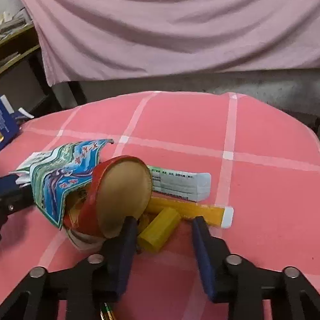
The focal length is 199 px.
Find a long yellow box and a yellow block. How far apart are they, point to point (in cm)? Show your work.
Long yellow box: pixel (195, 211), depth ≈ 12.7 cm
Yellow block: pixel (160, 229), depth ≈ 11.5 cm
Offset across the image ≈ 2.4 cm
Depth offset = 12.7 - 11.5 = 1.2 cm
Total distance = √(offset across the image² + depth offset²) = √(2.4² + 1.2²) = 2.7 cm
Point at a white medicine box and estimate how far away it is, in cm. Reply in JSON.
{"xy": [182, 181], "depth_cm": 13.5}
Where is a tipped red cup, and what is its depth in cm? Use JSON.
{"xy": [119, 197], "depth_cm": 10.9}
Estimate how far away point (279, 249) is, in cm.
10.0
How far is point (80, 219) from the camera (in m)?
0.10
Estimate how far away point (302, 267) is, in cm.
8.7
